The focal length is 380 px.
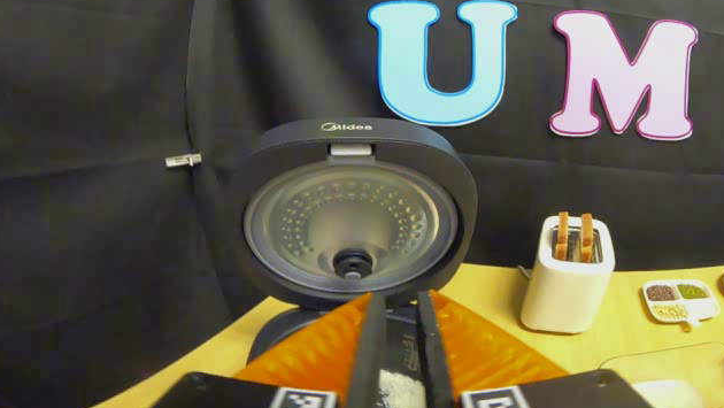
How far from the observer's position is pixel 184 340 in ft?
3.12

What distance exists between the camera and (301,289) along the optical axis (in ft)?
1.30

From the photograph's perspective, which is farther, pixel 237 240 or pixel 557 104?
pixel 557 104

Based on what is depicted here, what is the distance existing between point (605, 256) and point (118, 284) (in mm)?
1010

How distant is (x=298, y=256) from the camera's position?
386 millimetres

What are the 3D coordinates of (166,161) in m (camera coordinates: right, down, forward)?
(-0.507, -0.098, 0.850)

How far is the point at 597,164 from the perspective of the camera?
0.65 metres

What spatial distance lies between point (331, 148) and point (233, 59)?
751 millimetres

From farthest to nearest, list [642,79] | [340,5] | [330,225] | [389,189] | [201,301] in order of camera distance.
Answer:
[201,301] > [340,5] > [642,79] > [330,225] > [389,189]

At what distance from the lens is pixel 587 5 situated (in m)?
0.55

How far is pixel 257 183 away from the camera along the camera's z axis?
29.9 centimetres

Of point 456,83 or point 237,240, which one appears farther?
point 456,83

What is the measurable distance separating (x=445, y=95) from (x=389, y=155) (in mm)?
516

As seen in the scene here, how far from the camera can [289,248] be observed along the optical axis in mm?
379

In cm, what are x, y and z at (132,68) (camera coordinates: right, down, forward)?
(-55.6, -32.2, 69.2)

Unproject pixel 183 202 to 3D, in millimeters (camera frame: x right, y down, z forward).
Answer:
(-486, 18, 925)

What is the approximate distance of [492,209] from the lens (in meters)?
0.77

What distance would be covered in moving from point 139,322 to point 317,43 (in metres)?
0.95

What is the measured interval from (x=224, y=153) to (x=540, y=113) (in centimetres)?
78.4

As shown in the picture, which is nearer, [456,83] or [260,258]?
[260,258]

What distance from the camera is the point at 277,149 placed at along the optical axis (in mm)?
274

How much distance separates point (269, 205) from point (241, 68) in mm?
694

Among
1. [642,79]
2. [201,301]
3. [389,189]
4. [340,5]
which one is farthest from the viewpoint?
[201,301]
